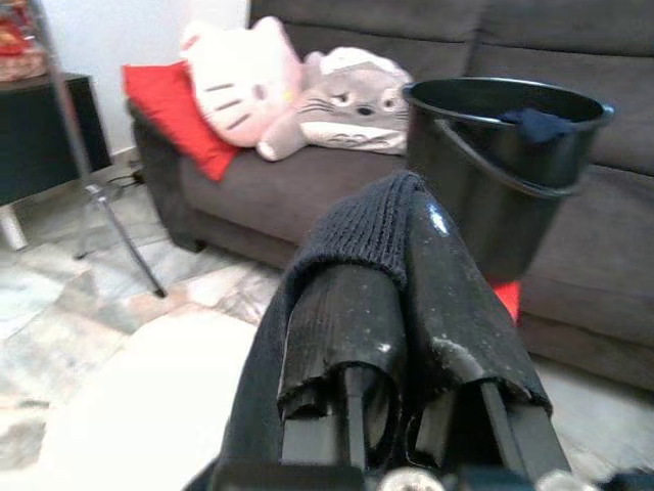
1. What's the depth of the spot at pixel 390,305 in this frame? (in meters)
roughly 0.061 m
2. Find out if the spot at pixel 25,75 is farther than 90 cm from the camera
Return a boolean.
true
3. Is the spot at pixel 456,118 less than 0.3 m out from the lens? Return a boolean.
false
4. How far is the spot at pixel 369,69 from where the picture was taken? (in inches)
roughly 43.9 in
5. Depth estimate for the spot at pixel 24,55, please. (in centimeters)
roughly 137.9 cm
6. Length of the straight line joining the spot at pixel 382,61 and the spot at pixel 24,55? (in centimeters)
roughly 119.1 cm
